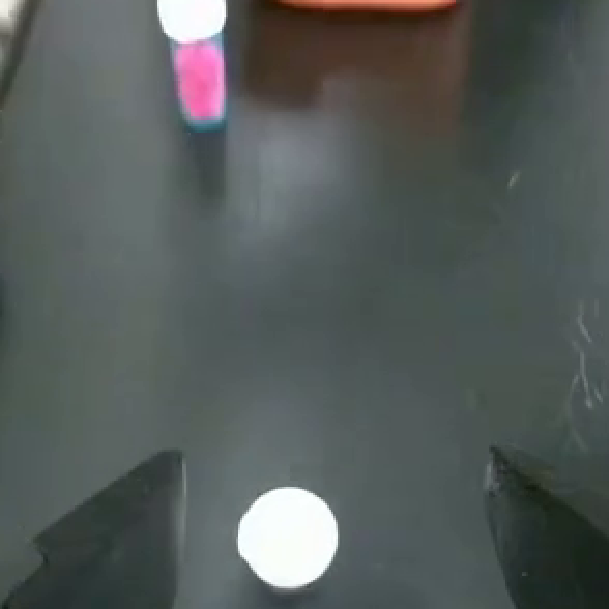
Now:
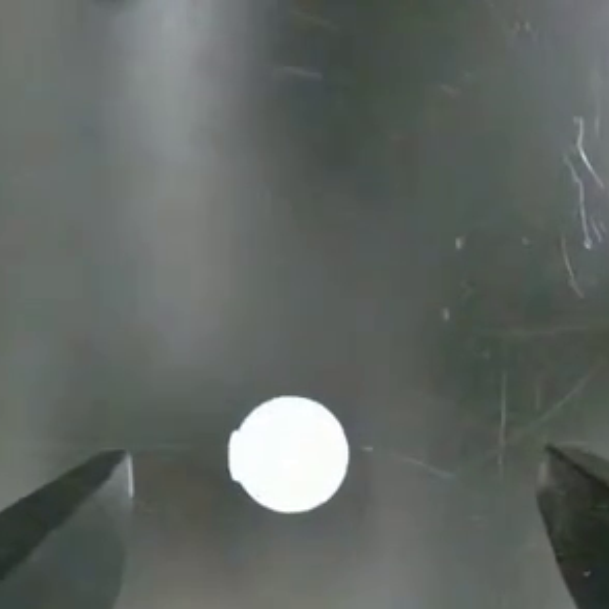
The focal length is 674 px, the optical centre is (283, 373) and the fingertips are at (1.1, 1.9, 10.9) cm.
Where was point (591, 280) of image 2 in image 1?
[591, 431]
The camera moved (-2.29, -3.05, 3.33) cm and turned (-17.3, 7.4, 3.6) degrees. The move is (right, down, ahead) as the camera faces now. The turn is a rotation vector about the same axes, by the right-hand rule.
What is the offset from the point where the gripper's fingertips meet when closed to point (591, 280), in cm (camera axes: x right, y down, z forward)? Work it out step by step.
Same point in image 1: (591, 431)
Lens distortion: small
Corrected for the turn = (591, 431) rotated by (17.3, -7.4, -3.6) degrees = (493, 211)
Shift in x = 493 - 591 = -98 px
Pixels from centre = 493 - 283 = 210 px
Depth = (focal length · move right - pixels from centre · move ahead) / shift = (674 · (-2.29) - 210 · 3.33) / (-98) = (-1543.46 - 699.3) / (-98) = -2242.76 / (-98) = 22.9 cm
Right of the camera = (x - centre x) · depth / focal length = (591 - 283) · 22.9 / 674 = 10.5 cm
Down from the camera = (y - centre y) · depth / focal length = (280 - 373) · 22.9 / 674 = -3.2 cm
From the fingertips = (right, down, depth) - fingertips = (10.5, -3.2, 22.9) - (1.1, 1.9, 10.9) = (9.4, -5.1, 12.0) cm
Between the fingers? no
